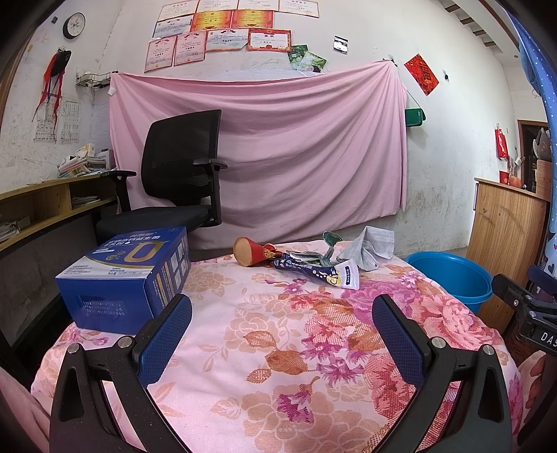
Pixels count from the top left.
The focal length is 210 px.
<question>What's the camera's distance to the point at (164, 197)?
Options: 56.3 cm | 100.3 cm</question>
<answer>100.3 cm</answer>
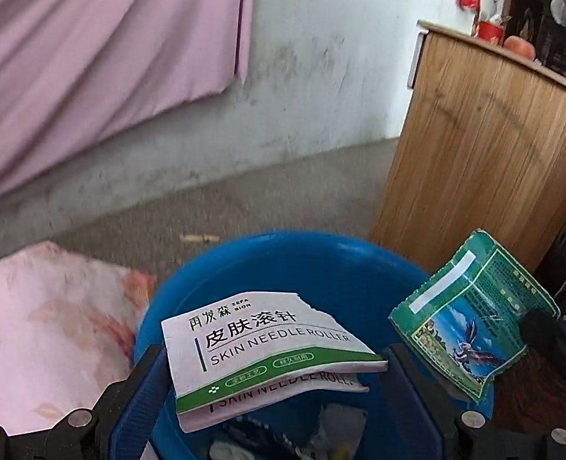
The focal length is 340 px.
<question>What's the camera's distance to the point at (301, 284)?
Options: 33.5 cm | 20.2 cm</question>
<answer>33.5 cm</answer>
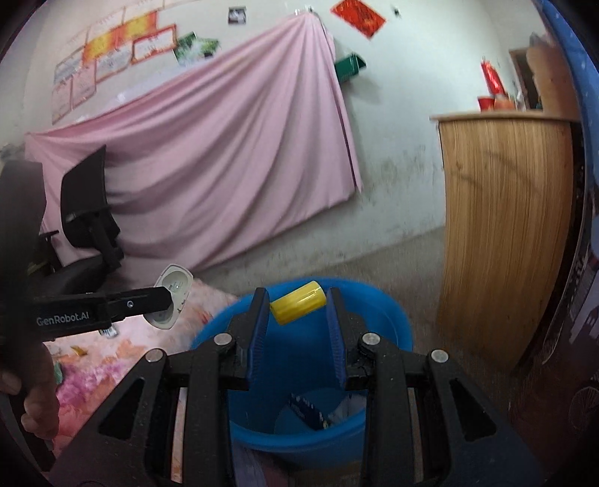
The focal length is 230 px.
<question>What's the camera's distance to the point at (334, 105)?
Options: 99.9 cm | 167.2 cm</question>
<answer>99.9 cm</answer>
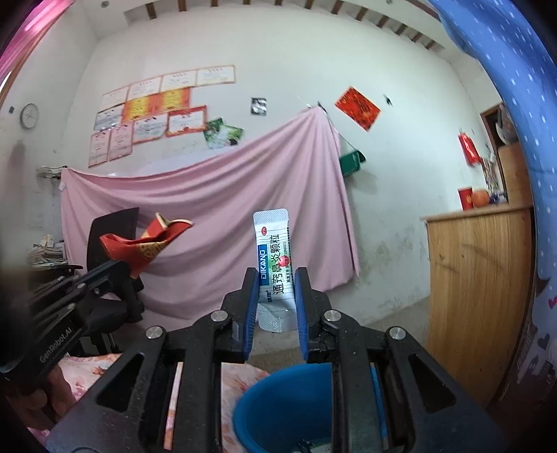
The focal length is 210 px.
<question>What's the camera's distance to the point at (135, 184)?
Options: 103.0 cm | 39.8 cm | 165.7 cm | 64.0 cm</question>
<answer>103.0 cm</answer>
